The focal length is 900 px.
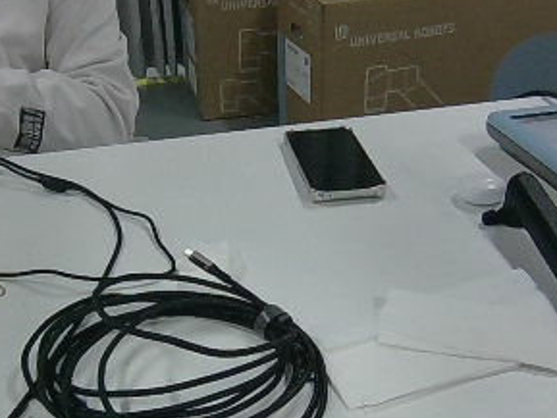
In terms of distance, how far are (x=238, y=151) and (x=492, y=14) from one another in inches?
71.16

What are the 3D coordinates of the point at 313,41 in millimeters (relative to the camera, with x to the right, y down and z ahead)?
(96, -466, 2572)

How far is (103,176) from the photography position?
967 millimetres

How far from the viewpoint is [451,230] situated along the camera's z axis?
0.851 metres

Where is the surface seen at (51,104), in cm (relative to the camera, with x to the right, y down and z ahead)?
(-30.4, -13.8, 121.1)

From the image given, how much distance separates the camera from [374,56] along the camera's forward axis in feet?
8.446

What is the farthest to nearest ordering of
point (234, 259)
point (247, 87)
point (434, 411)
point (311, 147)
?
point (247, 87) > point (311, 147) > point (234, 259) > point (434, 411)

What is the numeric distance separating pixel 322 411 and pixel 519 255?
0.279 m

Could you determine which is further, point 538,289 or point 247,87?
point 247,87

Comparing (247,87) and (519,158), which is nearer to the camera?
(519,158)

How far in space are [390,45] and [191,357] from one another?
2.014 meters

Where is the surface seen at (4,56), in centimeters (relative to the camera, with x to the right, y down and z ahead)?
(-37.6, -20.8, 125.1)

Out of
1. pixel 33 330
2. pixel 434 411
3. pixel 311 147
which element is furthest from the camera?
pixel 311 147

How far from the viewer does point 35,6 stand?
4.200ft

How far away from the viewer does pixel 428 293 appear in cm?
75.7

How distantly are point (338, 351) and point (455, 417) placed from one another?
0.359ft

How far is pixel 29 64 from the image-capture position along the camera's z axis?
128.0 centimetres

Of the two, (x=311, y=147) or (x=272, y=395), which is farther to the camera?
(x=311, y=147)

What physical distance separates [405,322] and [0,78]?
27.73 inches

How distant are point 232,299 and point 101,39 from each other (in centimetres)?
70.8

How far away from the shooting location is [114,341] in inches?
26.45

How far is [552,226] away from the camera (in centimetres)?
78.4

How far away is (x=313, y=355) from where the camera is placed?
0.670m
